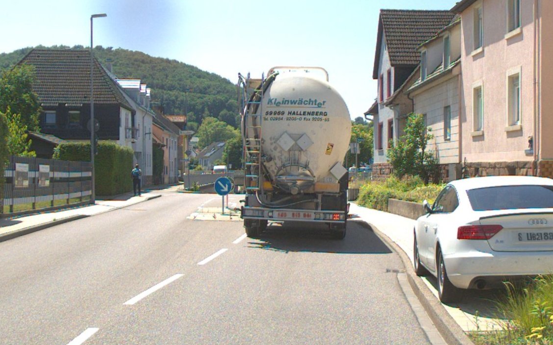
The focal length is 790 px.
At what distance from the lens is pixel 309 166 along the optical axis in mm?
17192

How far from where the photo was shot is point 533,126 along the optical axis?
23.4 metres

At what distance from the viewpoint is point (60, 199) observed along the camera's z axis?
2983 centimetres

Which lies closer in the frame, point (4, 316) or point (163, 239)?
point (4, 316)

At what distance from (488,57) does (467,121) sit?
3.40 meters

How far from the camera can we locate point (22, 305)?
900cm

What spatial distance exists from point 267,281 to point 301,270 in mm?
1621

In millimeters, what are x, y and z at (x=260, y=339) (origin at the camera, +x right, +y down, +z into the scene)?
(-153, 1481, 7342)

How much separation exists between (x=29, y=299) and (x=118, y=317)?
5.49 feet

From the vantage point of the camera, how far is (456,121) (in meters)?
31.6

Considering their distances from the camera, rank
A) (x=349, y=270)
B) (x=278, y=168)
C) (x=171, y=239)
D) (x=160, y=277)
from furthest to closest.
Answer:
(x=171, y=239), (x=278, y=168), (x=349, y=270), (x=160, y=277)

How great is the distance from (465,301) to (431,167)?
26.1 meters

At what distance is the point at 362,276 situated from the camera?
1253 centimetres

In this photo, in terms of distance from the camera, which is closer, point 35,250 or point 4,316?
point 4,316

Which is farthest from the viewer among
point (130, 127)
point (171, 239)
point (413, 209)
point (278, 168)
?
point (130, 127)

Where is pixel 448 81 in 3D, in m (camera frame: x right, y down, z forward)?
(7.16, -3.60, 32.90)

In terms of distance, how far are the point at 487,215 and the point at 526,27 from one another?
17104mm

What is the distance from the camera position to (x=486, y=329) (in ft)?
24.4

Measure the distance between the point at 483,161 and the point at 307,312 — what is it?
2069 centimetres

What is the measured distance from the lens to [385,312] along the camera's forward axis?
9019 mm

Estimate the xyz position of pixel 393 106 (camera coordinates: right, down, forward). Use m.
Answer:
(6.52, -3.56, 44.33)

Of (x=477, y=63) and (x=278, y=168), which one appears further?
(x=477, y=63)

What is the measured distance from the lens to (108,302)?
9.38 meters
